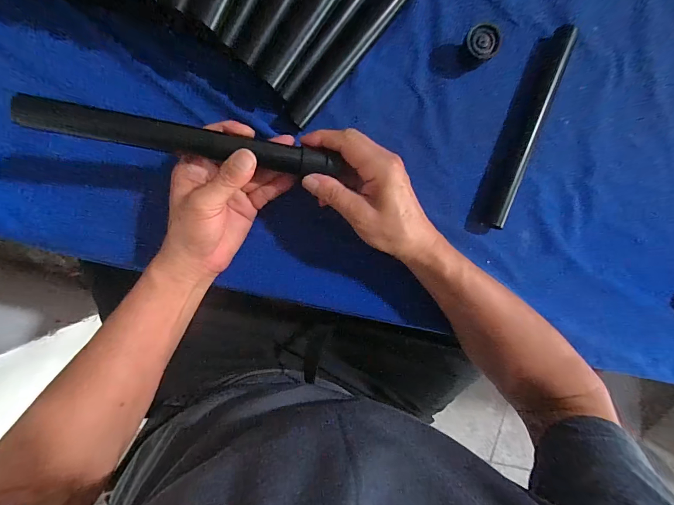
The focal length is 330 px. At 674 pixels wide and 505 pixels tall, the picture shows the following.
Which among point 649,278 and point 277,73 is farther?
point 649,278

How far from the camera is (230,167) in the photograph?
0.887 feet

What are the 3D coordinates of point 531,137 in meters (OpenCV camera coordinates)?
(0.205, -0.121, 0.342)

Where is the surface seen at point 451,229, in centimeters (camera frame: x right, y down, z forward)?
(13.1, -2.6, 37.3)

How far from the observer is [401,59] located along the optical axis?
34.4 centimetres

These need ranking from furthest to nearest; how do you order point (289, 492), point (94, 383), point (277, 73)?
point (277, 73), point (94, 383), point (289, 492)

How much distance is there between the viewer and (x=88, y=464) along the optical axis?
255 mm

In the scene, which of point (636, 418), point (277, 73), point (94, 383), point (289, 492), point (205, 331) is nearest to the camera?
point (289, 492)

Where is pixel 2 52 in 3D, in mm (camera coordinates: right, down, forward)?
(-325, -195, 316)

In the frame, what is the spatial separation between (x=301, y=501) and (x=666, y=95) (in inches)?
20.73

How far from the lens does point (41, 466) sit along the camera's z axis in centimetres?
23.2

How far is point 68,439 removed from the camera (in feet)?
0.81

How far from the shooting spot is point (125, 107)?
1.153ft

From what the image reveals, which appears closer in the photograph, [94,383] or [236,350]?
[94,383]

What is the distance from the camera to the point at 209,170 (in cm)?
29.6

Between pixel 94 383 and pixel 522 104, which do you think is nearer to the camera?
pixel 94 383

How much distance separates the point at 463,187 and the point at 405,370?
0.895 ft

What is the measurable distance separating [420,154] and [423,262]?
13.5 centimetres

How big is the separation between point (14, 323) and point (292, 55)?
0.78 metres

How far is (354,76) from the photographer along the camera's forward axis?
338mm

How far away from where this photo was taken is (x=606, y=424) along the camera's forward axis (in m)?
0.28

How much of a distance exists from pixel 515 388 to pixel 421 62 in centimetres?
35.1
